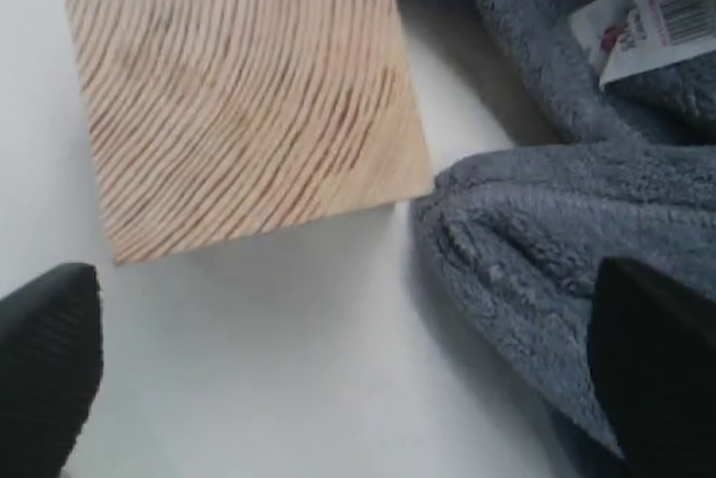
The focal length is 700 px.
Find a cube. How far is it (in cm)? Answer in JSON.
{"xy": [243, 70], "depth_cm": 17.0}
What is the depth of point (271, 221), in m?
0.166
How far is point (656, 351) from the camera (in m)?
0.100
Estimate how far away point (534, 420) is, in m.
0.235
